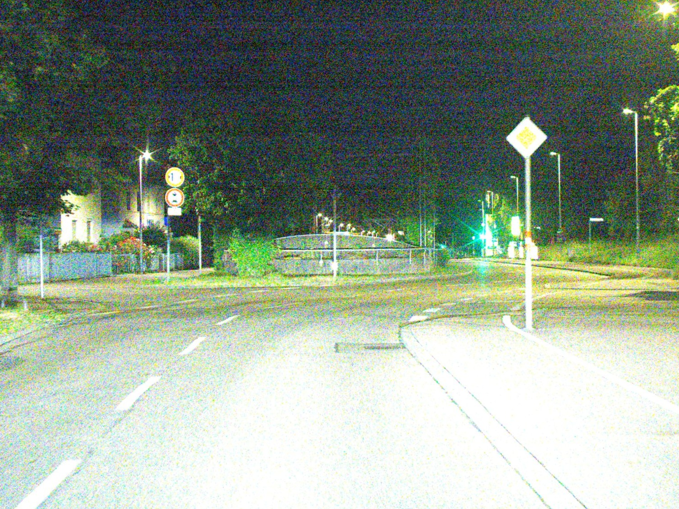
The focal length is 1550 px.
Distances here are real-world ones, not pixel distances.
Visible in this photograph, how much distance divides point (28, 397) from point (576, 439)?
563 cm

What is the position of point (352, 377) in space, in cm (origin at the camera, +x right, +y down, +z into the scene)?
(13, 123, 1556)

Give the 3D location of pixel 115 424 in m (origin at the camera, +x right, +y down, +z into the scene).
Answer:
(-1.70, 1.28, 11.74)

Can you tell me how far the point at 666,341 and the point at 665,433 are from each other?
787 cm

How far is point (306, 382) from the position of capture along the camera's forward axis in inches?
595

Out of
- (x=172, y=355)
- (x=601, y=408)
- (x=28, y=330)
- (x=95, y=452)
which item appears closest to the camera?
(x=95, y=452)

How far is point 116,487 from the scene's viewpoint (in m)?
8.89

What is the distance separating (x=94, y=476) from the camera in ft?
30.2

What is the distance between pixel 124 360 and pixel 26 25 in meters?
6.72

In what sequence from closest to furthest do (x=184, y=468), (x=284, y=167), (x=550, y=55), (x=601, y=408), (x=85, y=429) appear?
(x=184, y=468), (x=85, y=429), (x=601, y=408), (x=550, y=55), (x=284, y=167)

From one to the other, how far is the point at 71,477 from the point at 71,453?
939 mm

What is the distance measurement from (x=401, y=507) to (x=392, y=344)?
11705mm

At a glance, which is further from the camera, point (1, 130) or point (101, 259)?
point (101, 259)

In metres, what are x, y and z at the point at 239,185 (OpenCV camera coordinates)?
(-3.34, -2.30, 51.61)

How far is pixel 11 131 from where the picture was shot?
2399 centimetres

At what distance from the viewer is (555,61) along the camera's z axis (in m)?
21.2

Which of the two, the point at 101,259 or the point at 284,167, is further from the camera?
the point at 101,259

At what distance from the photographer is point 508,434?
36.7ft

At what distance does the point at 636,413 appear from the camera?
12.1 m

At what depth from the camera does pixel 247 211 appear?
53772mm

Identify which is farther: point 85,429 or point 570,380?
point 570,380

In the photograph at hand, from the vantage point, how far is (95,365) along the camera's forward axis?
57.4 feet

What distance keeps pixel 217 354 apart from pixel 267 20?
1400 inches
